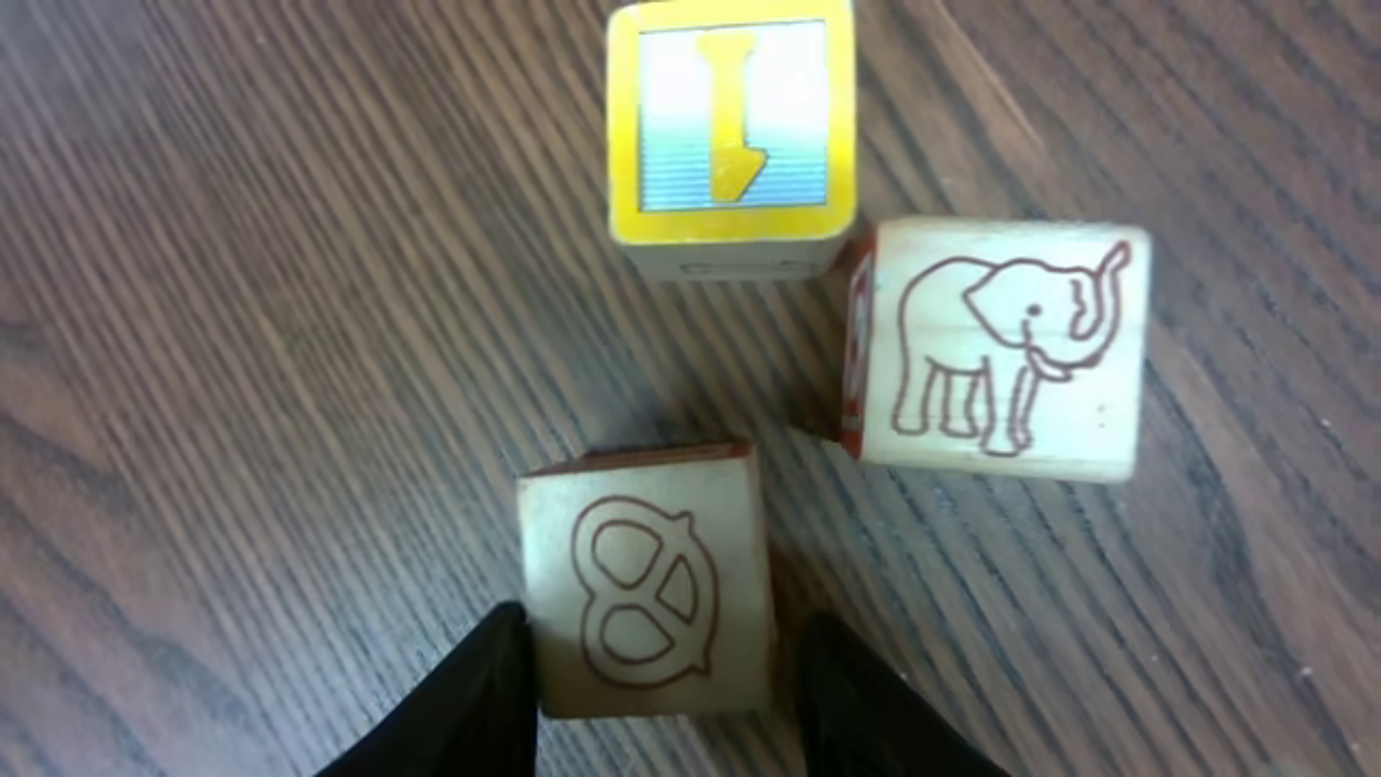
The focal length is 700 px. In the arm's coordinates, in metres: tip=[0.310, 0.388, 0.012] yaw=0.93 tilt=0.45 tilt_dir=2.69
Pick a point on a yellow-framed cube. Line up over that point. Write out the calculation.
Yellow-framed cube: pixel (732, 134)
Going straight down, the gripper lands at: (682, 643)
Offset right in the picture ≈ 0.007 m
Offset up in the picture ≈ 0.065 m
Picture right, in the arm's axes = (cos(yaw), sin(yaw)) = (cos(0.93), sin(0.93)) = (0.598, 0.802)
Picture up, in the arm's axes = (-sin(yaw), cos(yaw)) = (-0.802, 0.598)
Move = offset right × picture right + offset up × picture up = 0.007 × (0.598, 0.802) + 0.065 × (-0.802, 0.598) = (-0.048, 0.044) m
Goal = tip + move = (0.310, 0.388) + (-0.048, 0.044) = (0.262, 0.432) m
Length of the move = √((-0.048)² + 0.044²) = 0.065 m
Lined up before moving (within 0.02 m)? 0.065 ≥ 0.02, so no
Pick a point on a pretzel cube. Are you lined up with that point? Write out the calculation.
Pretzel cube: pixel (644, 581)
Going straight down, the gripper lands at: (682, 643)
Offset right in the picture ≈ -0.004 m
Offset up in the picture ≈ 0.011 m
Picture right, in the arm's axes = (cos(yaw), sin(yaw)) = (cos(0.93), sin(0.93)) = (0.598, 0.802)
Picture up, in the arm's axes = (-sin(yaw), cos(yaw)) = (-0.802, 0.598)
Move = offset right × picture right + offset up × picture up = -0.004 × (0.598, 0.802) + 0.011 × (-0.802, 0.598) = (-0.011, 0.003) m
Goal = tip + move = (0.310, 0.388) + (-0.011, 0.003) = (0.299, 0.391) m
Length of the move = √((-0.011)² + 0.003²) = 0.011 m
Lined up (within 0.02 m)? 0.011 < 0.02, so yes
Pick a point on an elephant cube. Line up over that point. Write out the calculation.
Elephant cube: pixel (997, 350)
Going straight down, the gripper lands at: (682, 643)
Offset right in the picture ≈ 0.036 m
Offset up in the picture ≈ 0.038 m
Picture right, in the arm's axes = (cos(yaw), sin(yaw)) = (cos(0.93), sin(0.93)) = (0.598, 0.802)
Picture up, in the arm's axes = (-sin(yaw), cos(yaw)) = (-0.802, 0.598)
Move = offset right × picture right + offset up × picture up = 0.036 × (0.598, 0.802) + 0.038 × (-0.802, 0.598) = (-0.009, 0.052) m
Goal = tip + move = (0.310, 0.388) + (-0.009, 0.052) = (0.301, 0.440) m
Length of the move = √((-0.009)² + 0.052²) = 0.053 m
Lined up before moving (within 0.02 m)? 0.053 ≥ 0.02, so no
